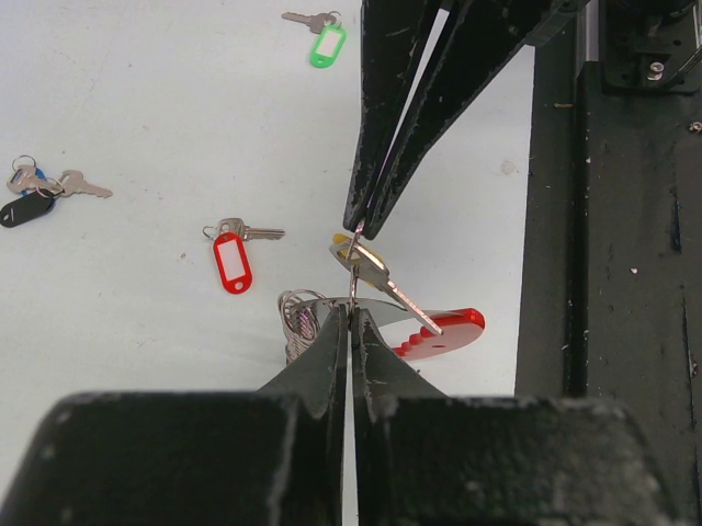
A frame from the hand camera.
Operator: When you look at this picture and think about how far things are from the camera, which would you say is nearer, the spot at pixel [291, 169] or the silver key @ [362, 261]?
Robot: The silver key @ [362, 261], it seems.
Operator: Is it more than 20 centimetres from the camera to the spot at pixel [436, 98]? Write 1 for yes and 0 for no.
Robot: 0
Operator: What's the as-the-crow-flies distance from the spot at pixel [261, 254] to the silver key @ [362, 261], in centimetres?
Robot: Looks like 19.3 centimetres.
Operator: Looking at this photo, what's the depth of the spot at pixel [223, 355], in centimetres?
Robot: I'd estimate 29.6 centimetres.
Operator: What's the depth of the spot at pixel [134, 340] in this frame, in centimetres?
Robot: Looks like 30.5 centimetres.
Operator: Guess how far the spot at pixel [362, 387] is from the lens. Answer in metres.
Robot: That's 0.083 metres.
